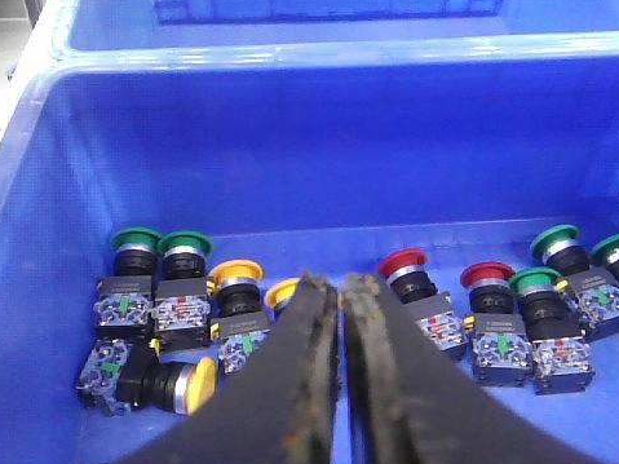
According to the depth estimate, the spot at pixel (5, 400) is 12.1 inches from the camera.
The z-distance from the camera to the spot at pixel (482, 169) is 18.2 inches.
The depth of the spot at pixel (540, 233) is 19.7 inches.
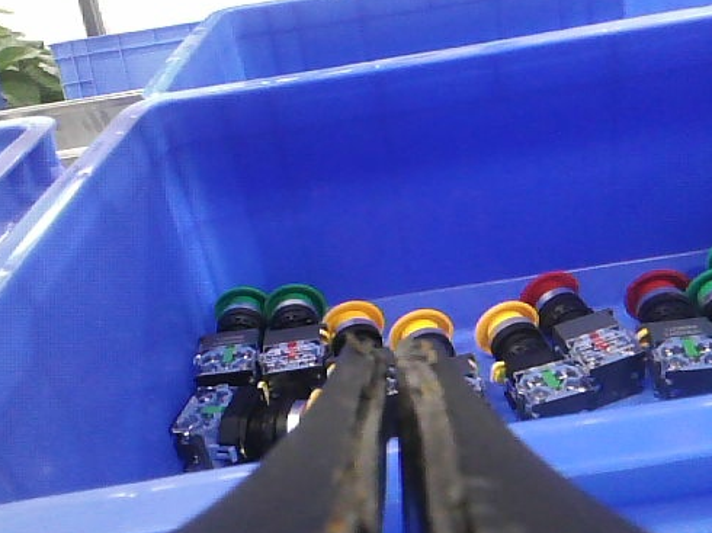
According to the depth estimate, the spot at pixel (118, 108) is 42.7 inches from the camera.
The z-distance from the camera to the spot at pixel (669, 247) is 18.5 inches.
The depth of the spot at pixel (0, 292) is 9.5 inches.
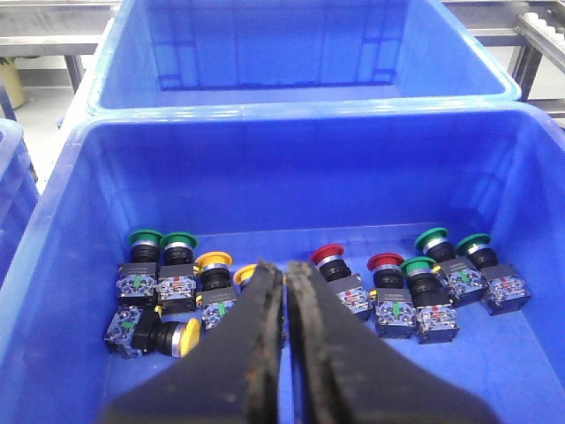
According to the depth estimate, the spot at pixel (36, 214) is 11.8 inches from the camera.
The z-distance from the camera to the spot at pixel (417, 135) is 16.5 inches.
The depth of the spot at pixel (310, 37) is 26.8 inches.
